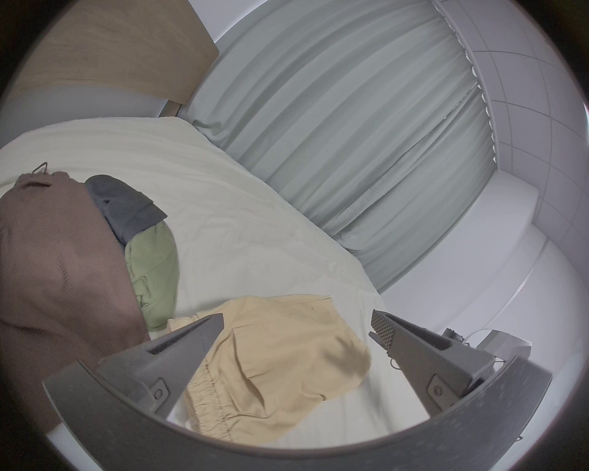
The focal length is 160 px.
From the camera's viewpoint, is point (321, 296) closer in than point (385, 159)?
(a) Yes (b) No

a

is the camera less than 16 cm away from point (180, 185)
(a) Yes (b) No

b

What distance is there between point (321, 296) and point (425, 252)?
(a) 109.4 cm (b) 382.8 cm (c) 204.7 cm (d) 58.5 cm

c

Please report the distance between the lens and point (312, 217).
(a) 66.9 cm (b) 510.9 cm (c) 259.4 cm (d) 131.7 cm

d

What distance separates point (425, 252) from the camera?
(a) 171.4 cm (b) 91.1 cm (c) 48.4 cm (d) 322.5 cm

a

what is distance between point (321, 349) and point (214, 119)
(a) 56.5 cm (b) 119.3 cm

b

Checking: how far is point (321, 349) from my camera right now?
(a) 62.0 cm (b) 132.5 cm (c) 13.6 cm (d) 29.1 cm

d

